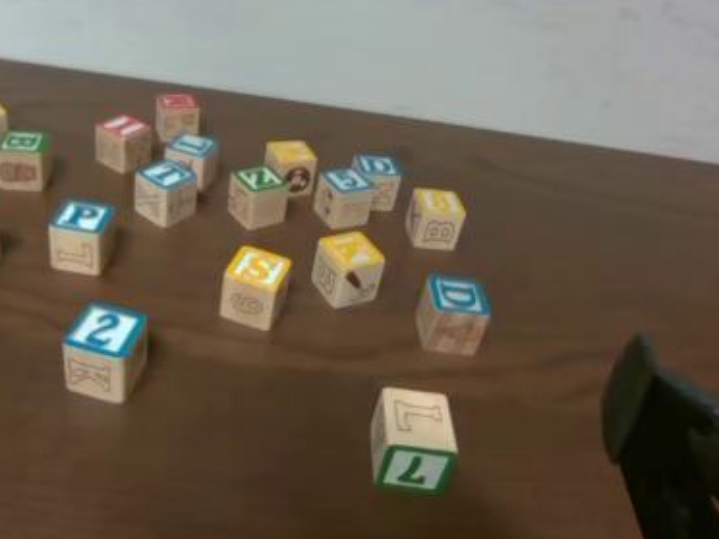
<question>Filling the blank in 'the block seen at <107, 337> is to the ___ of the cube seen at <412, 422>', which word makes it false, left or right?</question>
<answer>Right.</answer>
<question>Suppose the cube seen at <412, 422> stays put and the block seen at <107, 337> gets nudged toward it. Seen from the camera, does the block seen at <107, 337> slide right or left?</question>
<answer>Right.</answer>
